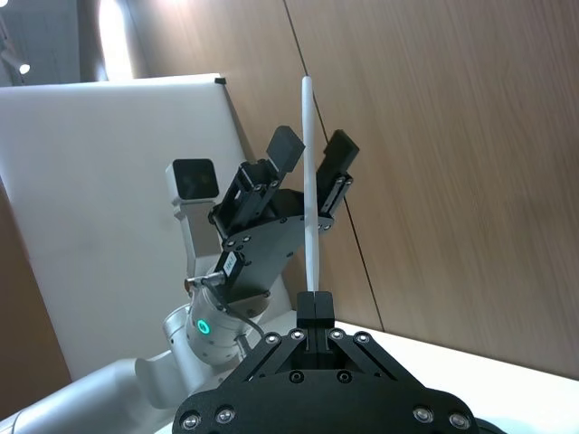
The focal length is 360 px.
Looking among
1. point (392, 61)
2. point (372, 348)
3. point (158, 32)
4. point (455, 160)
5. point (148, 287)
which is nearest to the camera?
point (372, 348)

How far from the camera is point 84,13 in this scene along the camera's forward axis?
8.217 feet

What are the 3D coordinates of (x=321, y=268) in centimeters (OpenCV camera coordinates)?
(7.2, 12.1, 84.2)

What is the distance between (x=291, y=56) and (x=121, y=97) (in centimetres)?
42.6

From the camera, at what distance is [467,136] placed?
452 mm

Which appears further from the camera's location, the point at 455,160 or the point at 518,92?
the point at 455,160

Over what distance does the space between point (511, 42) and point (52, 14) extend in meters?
3.005

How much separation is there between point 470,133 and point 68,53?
2.859 m

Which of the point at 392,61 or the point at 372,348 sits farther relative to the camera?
the point at 392,61

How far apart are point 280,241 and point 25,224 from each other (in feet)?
2.375

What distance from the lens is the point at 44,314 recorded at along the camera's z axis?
73.0 centimetres

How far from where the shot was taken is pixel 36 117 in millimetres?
748

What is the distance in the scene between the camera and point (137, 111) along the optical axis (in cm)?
85.1

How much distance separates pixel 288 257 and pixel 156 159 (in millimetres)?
703

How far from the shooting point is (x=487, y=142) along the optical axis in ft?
1.419

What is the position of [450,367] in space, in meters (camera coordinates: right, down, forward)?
(0.241, 0.229, 0.536)

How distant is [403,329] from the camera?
665mm

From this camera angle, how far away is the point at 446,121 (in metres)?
0.470

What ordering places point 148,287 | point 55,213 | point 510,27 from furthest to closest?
point 148,287 > point 55,213 > point 510,27

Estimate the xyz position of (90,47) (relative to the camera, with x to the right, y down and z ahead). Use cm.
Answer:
(-143.4, -121.2, 250.9)

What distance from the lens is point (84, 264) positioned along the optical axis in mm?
771

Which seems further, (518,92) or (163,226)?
(163,226)

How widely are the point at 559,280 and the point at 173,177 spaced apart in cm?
44.4
